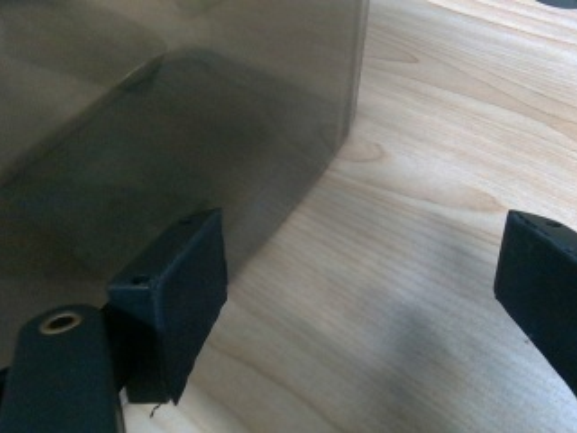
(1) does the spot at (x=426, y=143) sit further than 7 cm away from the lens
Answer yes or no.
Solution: yes
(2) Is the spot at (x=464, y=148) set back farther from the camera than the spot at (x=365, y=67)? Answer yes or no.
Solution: no
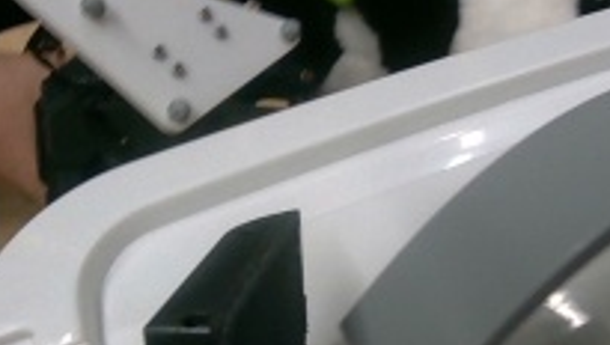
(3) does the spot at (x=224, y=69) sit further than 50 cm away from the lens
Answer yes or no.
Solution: no
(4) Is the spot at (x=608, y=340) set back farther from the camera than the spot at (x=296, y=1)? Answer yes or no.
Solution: no
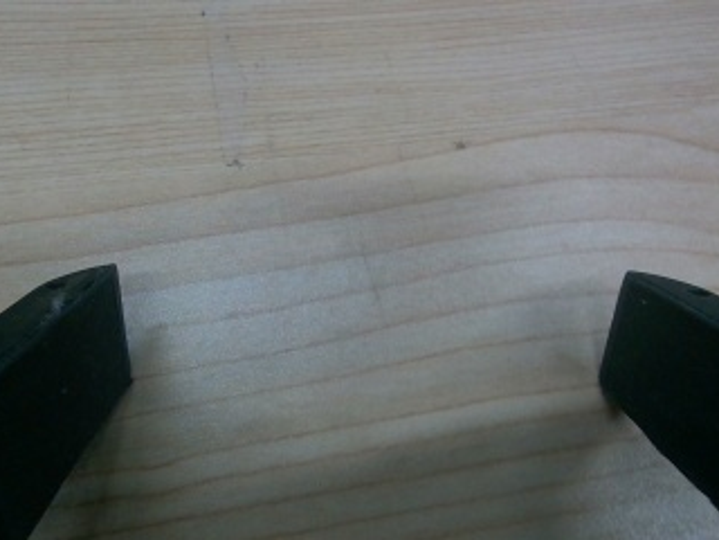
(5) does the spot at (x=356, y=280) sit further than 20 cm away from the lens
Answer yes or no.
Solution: no
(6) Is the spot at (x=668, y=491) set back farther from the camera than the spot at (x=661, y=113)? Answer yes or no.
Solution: no
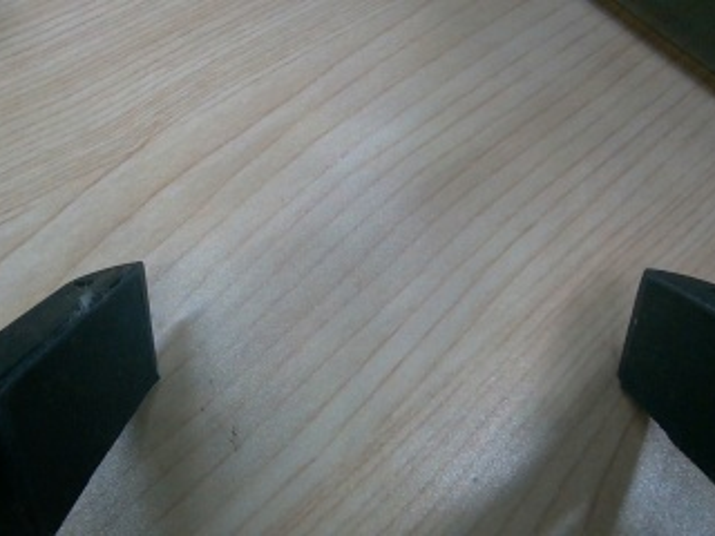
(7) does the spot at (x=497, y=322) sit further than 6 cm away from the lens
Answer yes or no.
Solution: yes
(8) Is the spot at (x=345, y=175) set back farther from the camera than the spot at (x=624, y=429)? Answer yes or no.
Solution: yes
